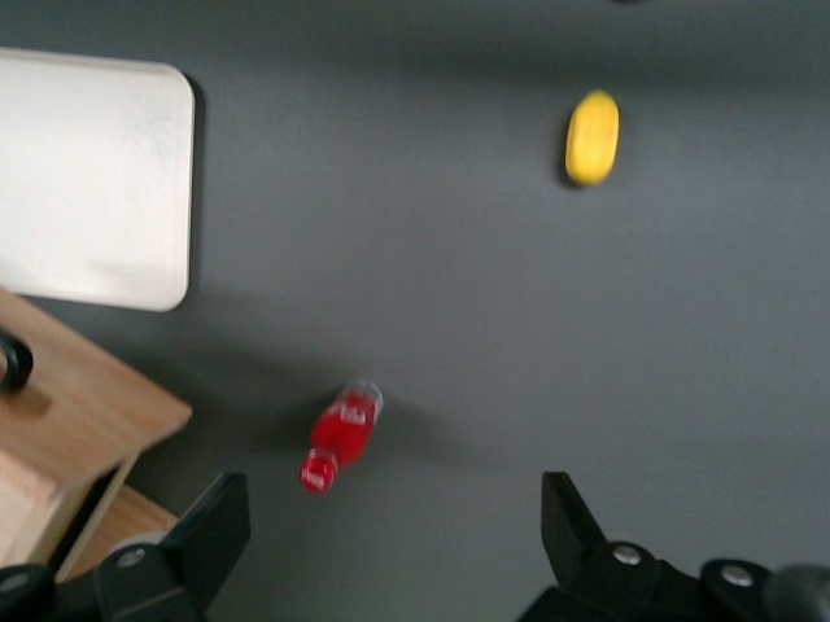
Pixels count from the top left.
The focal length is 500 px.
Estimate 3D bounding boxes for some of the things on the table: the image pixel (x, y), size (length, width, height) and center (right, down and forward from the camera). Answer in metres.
red plastic bottle: [343, 432], [0.050, 0.039, 0.190], [-0.067, 0.115, 0.500] m

